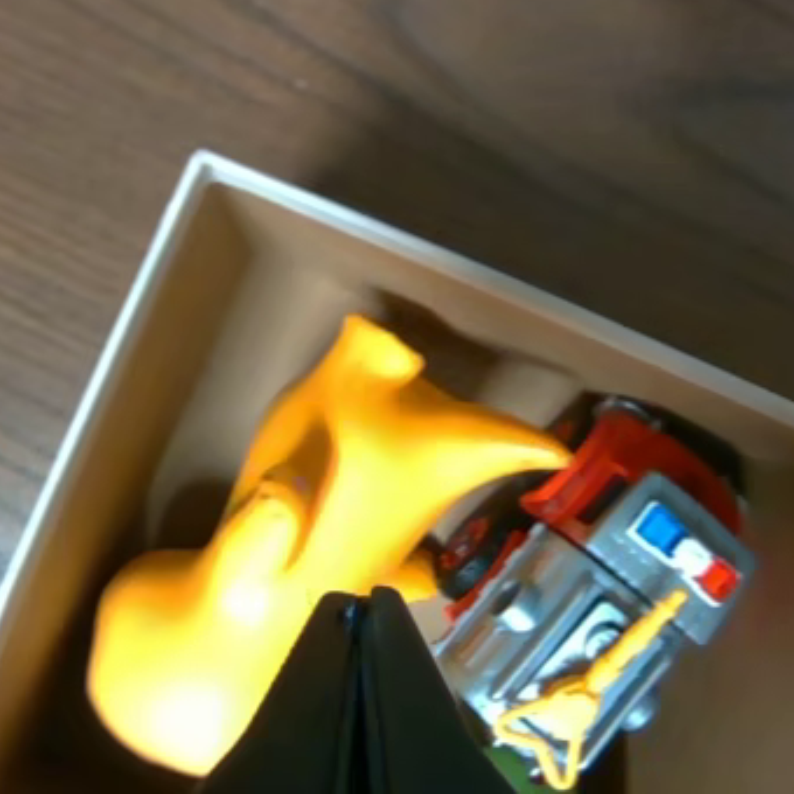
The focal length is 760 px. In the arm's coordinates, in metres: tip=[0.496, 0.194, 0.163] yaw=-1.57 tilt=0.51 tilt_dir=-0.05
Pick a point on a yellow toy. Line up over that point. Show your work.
Yellow toy: pixel (374, 447)
Where the gripper would land: (345, 539)
Error right in the image ≈ 0.008 m
Error up in the image ≈ 0.024 m
Image right, in the arm's axes = (cos(yaw), sin(yaw)) = (cos(-1.57), sin(-1.57)) = (0.001, -1.000)
Image up, in the arm's axes = (-sin(yaw), cos(yaw)) = (1.000, 0.001)
Move = error right * image right + error up * image up = 0.008 * (0.001, -1.000) + 0.024 * (1.000, 0.001) = (0.024, -0.008) m
New position = tip + move = (0.496, 0.194) + (0.024, -0.008) = (0.520, 0.186) m
Length of the move = sqrt(0.024^2 + (-0.008)^2) = 0.025 m
Lined up already (within 0.02 m)? 0.025 >= 0.02, so no
